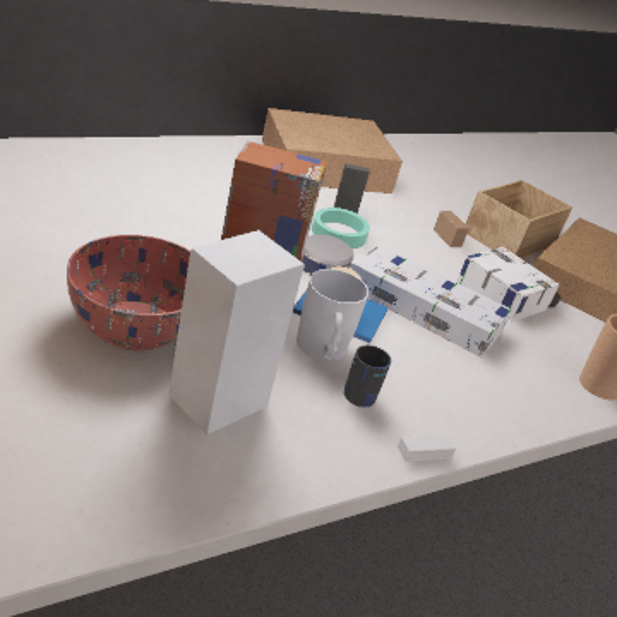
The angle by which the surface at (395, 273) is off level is 1 degree.
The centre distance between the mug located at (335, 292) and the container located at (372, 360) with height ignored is 10 cm.
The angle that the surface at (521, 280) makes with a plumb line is 90 degrees.
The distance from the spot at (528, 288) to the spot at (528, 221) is 18 cm.
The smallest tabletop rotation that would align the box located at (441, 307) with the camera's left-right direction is 32 degrees.
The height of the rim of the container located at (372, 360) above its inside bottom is 6 cm.
